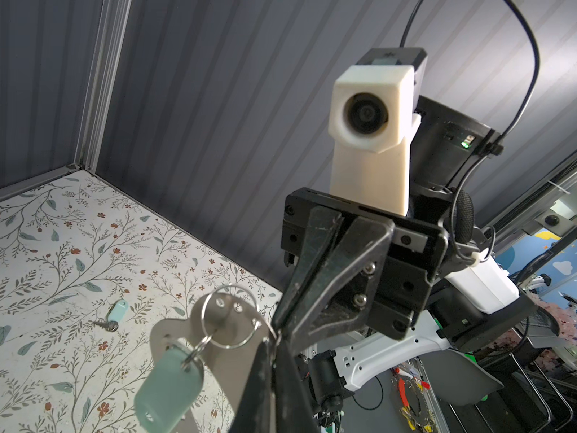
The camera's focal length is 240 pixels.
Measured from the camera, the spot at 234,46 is 53 cm away.
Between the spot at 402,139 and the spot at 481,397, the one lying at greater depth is the spot at 481,397.
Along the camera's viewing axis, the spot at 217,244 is 77 cm out.
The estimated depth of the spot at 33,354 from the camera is 34 cm.
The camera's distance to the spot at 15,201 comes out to 47 cm.
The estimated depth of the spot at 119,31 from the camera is 52 cm.
